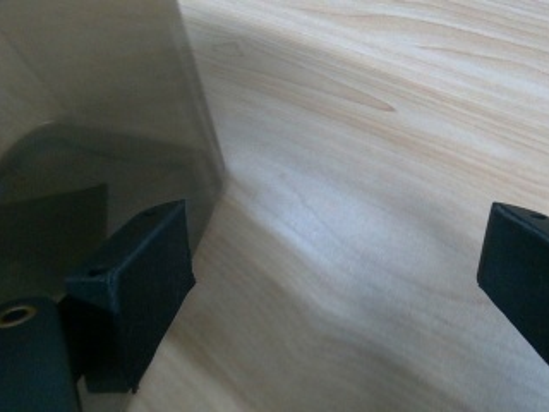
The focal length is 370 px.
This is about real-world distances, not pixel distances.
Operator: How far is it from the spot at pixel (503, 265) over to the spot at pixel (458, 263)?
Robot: 0.049 m.
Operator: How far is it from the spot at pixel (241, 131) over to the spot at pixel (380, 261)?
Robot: 0.092 m.
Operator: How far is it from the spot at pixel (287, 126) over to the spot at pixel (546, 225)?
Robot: 0.123 m.
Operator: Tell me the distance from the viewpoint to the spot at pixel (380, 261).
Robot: 0.139 m.
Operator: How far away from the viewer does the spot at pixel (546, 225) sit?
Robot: 0.078 m.
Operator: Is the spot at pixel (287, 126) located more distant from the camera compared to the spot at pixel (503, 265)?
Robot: Yep.
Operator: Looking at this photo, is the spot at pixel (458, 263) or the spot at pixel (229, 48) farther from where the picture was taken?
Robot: The spot at pixel (229, 48).
